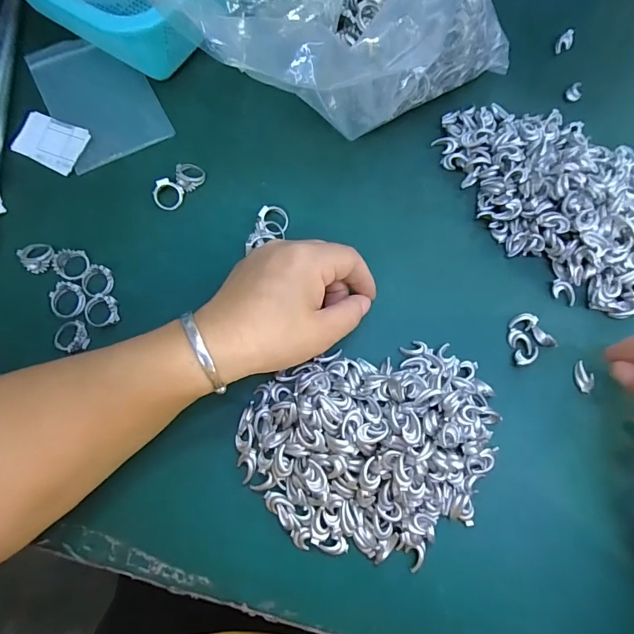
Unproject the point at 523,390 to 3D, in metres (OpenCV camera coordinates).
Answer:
(0.140, 0.050, 0.277)

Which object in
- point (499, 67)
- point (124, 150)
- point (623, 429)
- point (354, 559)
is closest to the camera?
point (354, 559)

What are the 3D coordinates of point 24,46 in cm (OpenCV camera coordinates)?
(-23.6, -21.8, 33.0)

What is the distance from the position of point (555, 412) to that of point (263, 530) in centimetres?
20.5

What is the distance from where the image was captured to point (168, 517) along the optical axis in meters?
0.254

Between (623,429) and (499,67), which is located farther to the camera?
(499,67)

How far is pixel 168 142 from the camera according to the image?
318 millimetres

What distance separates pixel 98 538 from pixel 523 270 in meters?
0.335

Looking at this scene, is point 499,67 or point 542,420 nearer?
point 542,420

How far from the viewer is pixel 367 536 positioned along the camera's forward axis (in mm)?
247

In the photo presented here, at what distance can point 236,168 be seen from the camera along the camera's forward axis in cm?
31.6

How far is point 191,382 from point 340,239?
0.154 m

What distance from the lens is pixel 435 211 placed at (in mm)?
315

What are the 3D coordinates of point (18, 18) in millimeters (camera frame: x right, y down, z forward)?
(-240, -240, 329)

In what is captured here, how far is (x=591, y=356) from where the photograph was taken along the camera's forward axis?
28.3cm

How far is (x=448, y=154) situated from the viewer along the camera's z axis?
12.66 inches

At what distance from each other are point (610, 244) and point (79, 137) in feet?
1.293

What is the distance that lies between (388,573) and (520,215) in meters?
0.258

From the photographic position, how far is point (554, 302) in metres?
0.296

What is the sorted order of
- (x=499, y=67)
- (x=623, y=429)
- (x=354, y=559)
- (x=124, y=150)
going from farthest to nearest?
(x=499, y=67) → (x=124, y=150) → (x=623, y=429) → (x=354, y=559)

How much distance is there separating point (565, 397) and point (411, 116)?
0.242 metres

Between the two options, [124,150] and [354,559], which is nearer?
[354,559]

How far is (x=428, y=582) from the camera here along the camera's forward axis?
244mm
